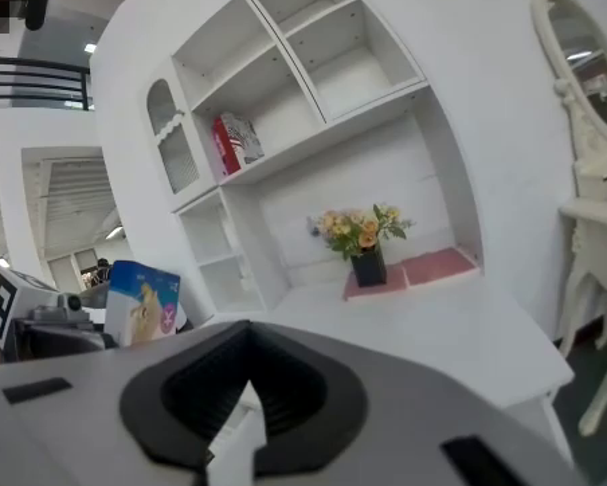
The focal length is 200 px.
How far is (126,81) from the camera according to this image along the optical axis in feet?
2.921

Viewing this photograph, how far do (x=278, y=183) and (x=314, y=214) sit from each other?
0.666 ft

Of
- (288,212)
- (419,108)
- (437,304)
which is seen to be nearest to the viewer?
(437,304)

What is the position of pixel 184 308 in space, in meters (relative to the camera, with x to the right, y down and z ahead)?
(-0.855, 0.504, 1.308)

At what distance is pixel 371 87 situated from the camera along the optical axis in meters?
0.627

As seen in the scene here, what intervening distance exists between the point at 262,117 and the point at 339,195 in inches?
18.30

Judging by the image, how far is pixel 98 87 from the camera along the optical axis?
1.014 m

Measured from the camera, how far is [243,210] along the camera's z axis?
2.448ft

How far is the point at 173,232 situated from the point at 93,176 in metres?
2.158

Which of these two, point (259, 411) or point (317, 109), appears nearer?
point (259, 411)

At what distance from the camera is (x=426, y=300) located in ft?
1.694

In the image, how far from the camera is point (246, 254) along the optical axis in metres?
0.697

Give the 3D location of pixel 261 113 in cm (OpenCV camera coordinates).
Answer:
(-16.1, -55.7, 75.9)

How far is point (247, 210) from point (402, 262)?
2.030 ft

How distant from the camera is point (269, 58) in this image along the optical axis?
1.647 ft

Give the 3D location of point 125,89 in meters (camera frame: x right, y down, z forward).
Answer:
(-1.300, -1.191, 0.913)

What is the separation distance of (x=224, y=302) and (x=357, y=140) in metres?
0.882

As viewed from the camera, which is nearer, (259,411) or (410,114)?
(259,411)

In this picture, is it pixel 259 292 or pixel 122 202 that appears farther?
pixel 122 202

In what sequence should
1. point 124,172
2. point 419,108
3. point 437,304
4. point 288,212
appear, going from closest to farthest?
point 437,304 → point 419,108 → point 288,212 → point 124,172

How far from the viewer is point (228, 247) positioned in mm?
1004

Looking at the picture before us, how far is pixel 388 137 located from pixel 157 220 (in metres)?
1.404

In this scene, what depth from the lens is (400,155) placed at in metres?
0.678
